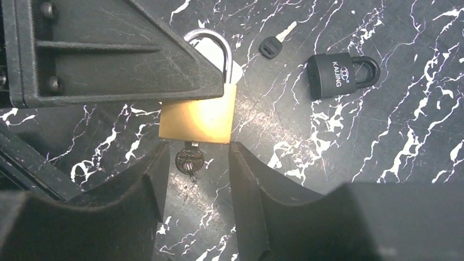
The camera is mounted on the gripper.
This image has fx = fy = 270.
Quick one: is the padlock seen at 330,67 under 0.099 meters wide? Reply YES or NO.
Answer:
YES
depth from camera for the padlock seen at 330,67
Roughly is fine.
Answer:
It's about 34 centimeters away.
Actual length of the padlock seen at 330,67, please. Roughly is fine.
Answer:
9 centimeters, roughly.
